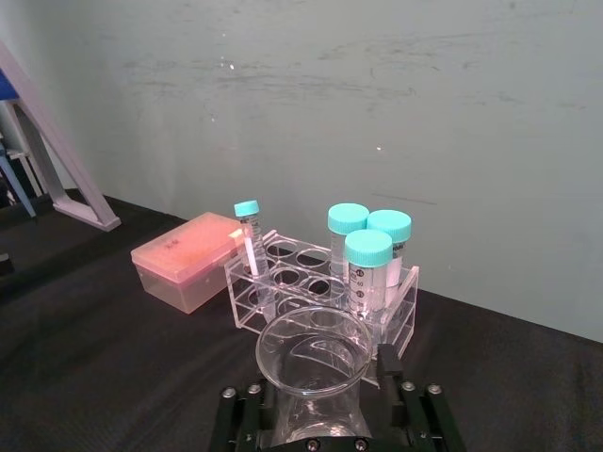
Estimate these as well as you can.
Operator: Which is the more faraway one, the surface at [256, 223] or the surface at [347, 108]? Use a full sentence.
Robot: Of the surface at [256, 223] and the surface at [347, 108], the more distant from the viewpoint is the surface at [347, 108].
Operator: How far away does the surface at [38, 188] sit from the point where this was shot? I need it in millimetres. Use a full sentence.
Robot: From where the picture was taken, the surface at [38, 188] is about 1486 mm away.
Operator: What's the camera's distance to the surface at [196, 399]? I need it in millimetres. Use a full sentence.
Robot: From where the picture was taken, the surface at [196, 399] is about 302 mm away.
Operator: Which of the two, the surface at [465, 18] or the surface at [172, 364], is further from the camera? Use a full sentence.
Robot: Out of the surface at [465, 18] and the surface at [172, 364], the one further from the camera is the surface at [465, 18].
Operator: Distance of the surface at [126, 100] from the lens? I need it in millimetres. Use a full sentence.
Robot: In camera coordinates, the surface at [126, 100] has a depth of 1006 mm.
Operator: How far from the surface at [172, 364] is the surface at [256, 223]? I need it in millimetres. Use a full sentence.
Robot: The actual distance between the surface at [256, 223] and the surface at [172, 364] is close to 149 mm.
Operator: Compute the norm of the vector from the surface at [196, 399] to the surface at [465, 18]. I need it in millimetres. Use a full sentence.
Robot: The straight-line distance between the surface at [196, 399] and the surface at [465, 18] is 570 mm.
